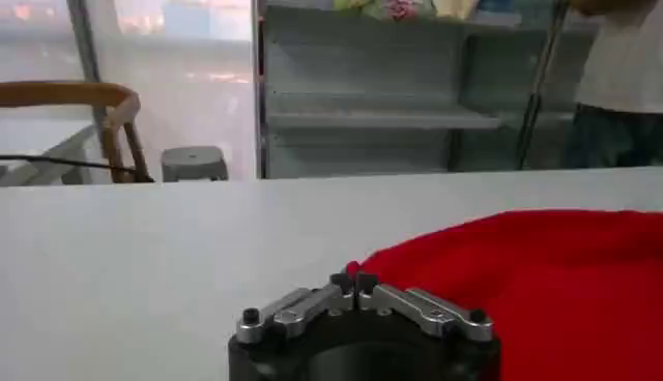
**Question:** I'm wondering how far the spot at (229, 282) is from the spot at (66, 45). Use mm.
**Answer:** 1672 mm.

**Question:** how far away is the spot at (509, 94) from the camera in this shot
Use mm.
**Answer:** 1513 mm.

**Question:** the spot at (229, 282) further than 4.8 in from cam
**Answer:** Yes.

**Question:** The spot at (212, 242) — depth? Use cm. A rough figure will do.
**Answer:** 33 cm.

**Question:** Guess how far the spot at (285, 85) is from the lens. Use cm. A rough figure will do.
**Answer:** 143 cm.

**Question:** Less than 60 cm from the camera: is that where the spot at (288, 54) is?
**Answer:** No.

